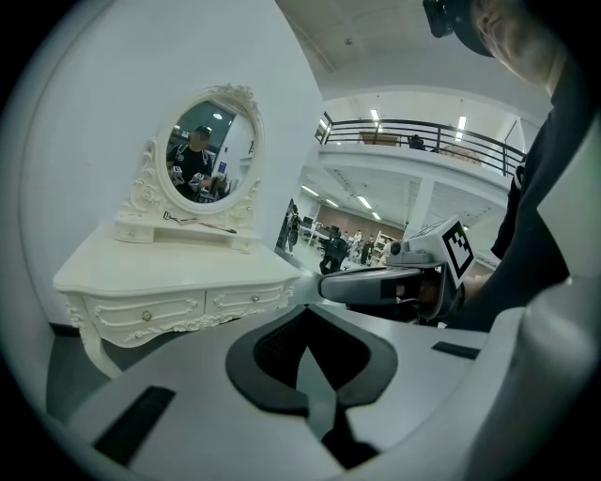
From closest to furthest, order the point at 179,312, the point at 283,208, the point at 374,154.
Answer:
the point at 179,312, the point at 283,208, the point at 374,154

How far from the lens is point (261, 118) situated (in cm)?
63.7

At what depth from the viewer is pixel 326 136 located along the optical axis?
287.5cm

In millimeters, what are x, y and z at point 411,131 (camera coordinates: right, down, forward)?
(2119, -2076, 1925)

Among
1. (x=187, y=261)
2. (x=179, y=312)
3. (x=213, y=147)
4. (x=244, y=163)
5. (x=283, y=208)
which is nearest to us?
(x=179, y=312)

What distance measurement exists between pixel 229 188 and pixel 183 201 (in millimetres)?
261

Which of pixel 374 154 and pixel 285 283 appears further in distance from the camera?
pixel 374 154

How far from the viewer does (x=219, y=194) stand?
69.4 cm

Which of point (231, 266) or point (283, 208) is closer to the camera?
point (231, 266)

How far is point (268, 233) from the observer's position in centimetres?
100.7

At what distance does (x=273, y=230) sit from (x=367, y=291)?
96.8 cm

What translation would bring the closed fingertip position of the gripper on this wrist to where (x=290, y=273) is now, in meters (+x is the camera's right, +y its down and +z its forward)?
(-0.065, 0.129, 0.606)

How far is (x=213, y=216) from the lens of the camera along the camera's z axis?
67.7 centimetres

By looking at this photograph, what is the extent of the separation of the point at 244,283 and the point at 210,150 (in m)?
0.672

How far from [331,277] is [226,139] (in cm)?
86.1

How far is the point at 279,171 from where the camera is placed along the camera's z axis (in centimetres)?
89.9

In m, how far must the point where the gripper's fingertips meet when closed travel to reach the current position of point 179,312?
0.503

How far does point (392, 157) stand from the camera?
2015 mm

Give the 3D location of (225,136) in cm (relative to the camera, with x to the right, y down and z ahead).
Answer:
(-40.4, -54.3, 60.6)

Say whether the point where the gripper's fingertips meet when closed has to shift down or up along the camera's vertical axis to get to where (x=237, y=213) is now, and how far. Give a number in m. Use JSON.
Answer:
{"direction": "up", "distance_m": 0.198}

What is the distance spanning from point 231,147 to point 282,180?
395 mm

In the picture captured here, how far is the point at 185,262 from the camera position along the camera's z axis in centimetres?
43.8

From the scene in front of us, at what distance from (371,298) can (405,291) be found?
36 mm

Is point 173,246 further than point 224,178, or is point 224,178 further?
point 224,178

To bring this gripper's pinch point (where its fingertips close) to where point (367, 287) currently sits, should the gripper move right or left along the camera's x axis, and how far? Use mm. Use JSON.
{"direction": "right", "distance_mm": 51}

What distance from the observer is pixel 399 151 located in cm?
190.4

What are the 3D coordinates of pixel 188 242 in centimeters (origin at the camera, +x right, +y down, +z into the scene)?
(-54.4, 2.1, 57.4)
